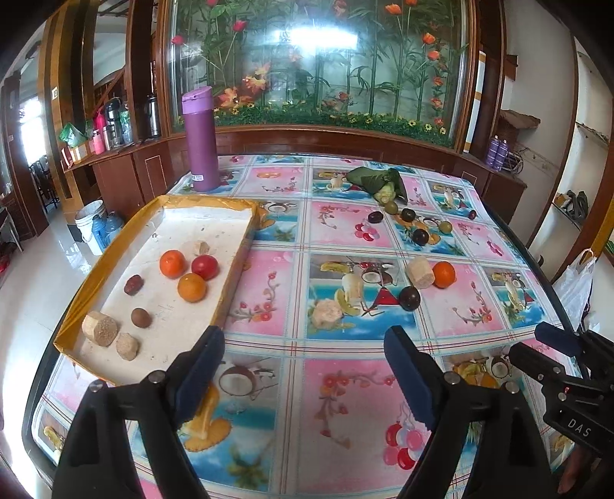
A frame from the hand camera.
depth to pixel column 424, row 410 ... 0.063 meters
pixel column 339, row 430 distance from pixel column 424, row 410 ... 0.127 meters
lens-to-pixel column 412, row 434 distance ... 0.148 meters
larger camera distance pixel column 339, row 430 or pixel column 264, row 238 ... pixel column 264, row 238
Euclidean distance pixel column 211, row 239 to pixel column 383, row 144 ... 1.182 meters
